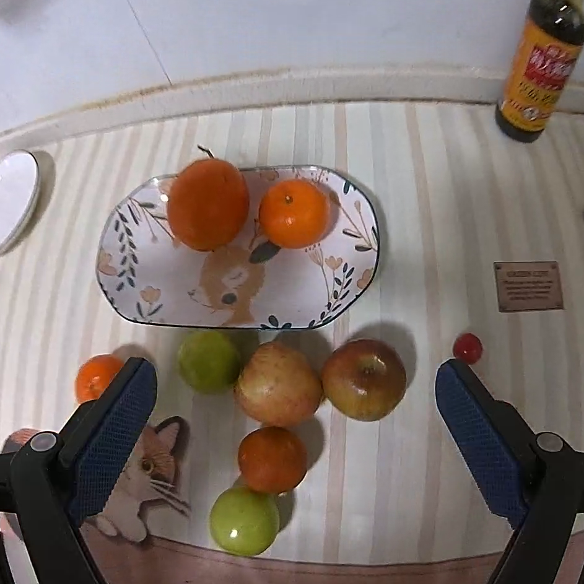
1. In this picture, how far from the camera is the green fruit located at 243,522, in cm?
23.4 cm
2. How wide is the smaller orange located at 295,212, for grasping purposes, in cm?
6.1 cm
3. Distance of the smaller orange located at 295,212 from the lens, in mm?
315 mm
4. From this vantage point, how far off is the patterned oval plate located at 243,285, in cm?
34.6 cm
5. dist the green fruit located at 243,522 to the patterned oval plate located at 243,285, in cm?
20.6 cm
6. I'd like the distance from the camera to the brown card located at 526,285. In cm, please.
31.5 cm
